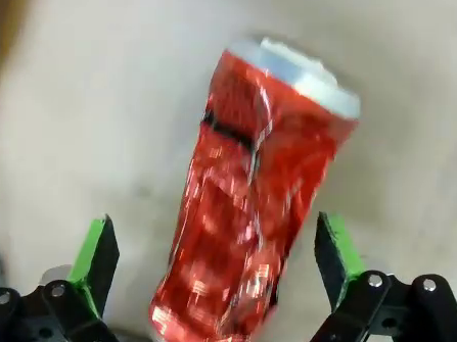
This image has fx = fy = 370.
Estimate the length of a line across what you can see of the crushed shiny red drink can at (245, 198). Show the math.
True size ≈ 4.6 cm
Edge pixels: (186, 183), (306, 215)
Size in pixels = √((306 − 186)² + (215 − 183)²) = 124 px
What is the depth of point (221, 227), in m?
0.129
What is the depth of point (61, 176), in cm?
17.3
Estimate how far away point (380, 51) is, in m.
0.141
